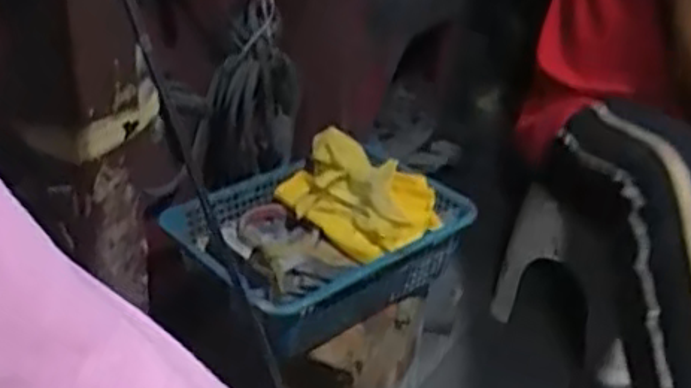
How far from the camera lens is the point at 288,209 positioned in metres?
1.043

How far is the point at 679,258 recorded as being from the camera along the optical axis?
70.6 centimetres

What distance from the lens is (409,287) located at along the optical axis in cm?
98.3

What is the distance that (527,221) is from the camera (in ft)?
3.869

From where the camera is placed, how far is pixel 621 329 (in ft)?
3.713

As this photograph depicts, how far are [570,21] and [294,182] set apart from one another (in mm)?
584

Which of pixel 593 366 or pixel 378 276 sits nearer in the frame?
pixel 378 276

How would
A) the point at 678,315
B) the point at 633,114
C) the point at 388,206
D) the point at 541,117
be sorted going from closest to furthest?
the point at 678,315, the point at 633,114, the point at 388,206, the point at 541,117

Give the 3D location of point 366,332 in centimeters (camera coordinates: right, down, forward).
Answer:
(2.3, 15.3, 93.9)

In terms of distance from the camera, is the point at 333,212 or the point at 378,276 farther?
the point at 333,212

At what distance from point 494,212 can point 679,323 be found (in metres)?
0.649

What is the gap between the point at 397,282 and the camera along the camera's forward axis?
94.9 cm

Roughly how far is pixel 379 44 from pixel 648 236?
691 mm

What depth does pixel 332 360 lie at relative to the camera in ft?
2.977

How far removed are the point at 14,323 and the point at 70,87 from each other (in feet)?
1.018

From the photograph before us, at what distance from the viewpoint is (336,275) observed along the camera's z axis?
92.0 centimetres

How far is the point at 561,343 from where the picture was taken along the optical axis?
3.985ft

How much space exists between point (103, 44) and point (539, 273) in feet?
2.767

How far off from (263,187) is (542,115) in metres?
0.386

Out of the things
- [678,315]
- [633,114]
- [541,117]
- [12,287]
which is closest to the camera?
[12,287]

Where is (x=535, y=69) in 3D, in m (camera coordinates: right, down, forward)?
(0.257, -0.169, 1.151)

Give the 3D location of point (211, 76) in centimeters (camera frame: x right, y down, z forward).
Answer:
(-16.7, -14.6, 106.3)

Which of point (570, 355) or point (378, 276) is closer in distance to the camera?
point (378, 276)
